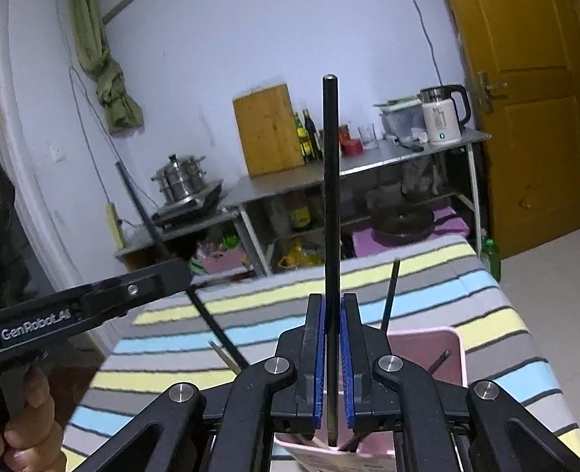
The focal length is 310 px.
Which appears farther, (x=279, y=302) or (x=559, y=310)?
(x=559, y=310)

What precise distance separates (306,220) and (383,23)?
1.147m

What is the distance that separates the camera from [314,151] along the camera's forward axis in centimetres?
155.7

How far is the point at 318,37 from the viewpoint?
4.477 ft

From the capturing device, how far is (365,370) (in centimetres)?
7.9

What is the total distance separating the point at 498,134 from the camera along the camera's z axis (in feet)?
3.667

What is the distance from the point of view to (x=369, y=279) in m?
0.547

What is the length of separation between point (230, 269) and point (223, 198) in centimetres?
36.8

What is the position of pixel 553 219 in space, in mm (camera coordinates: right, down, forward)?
(1457, -77, 1263)

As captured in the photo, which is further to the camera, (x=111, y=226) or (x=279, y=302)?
(x=111, y=226)

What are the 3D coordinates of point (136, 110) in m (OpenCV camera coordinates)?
(-0.940, -0.727, 1.575)

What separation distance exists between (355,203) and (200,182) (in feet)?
2.628

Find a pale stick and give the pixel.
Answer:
[222, 353]

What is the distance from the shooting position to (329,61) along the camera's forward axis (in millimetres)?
1412

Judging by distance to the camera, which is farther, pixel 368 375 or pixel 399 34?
pixel 399 34

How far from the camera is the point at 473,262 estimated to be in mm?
468

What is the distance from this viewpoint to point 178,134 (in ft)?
5.429

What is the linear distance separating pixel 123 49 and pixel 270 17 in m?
0.934
